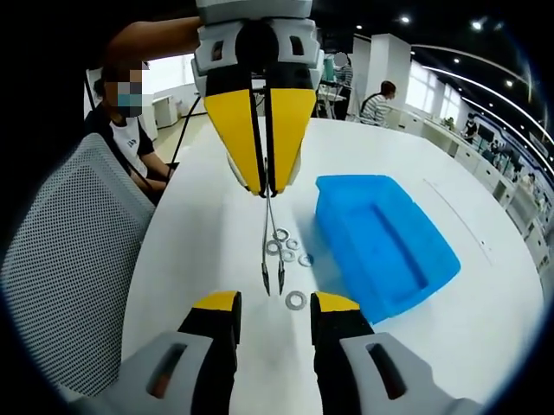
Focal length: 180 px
Q: Hey, which is nearer the camera, the point at (273, 186) or the point at (181, 108)?
A: The point at (273, 186)
Q: What distance is there between the point at (368, 67) and the point at (297, 294)?
A: 193.3 in
Q: how much deeper in the frame is the point at (297, 294) than the point at (357, 340)
A: 4.0 in
Q: How far does the point at (256, 144) sit from the point at (273, 186)?
A: 0.7 in
Q: What's the z-distance of the point at (256, 144) from the camera?
A: 2.7 in
Q: Tell me the distance from the camera to the point at (337, 328).
A: 2.6 in
Q: How far off is the point at (368, 67) from whoever took this picture?
A: 115.1 in
